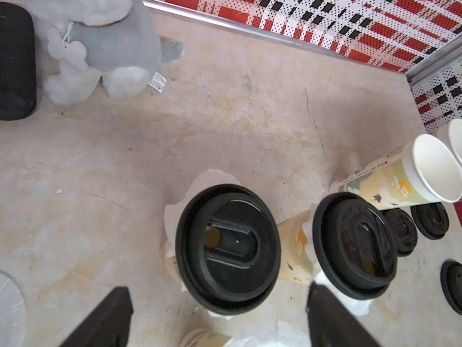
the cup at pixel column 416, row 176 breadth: 7.5 centimetres
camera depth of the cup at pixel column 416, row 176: 33.1 centimetres
